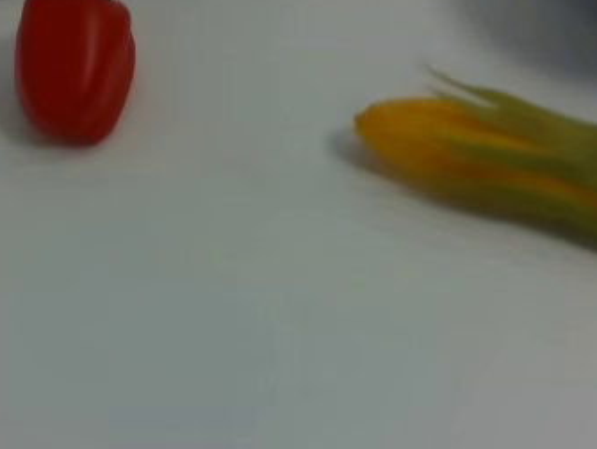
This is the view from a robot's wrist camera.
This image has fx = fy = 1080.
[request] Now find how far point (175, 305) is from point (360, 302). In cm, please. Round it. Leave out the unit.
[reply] 9
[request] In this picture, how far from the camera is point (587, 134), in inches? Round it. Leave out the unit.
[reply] 20
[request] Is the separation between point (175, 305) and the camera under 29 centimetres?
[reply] nope
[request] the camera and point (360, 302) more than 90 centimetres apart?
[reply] nope
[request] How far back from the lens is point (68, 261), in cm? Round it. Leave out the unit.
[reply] 52
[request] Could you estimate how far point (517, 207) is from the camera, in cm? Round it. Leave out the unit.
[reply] 52
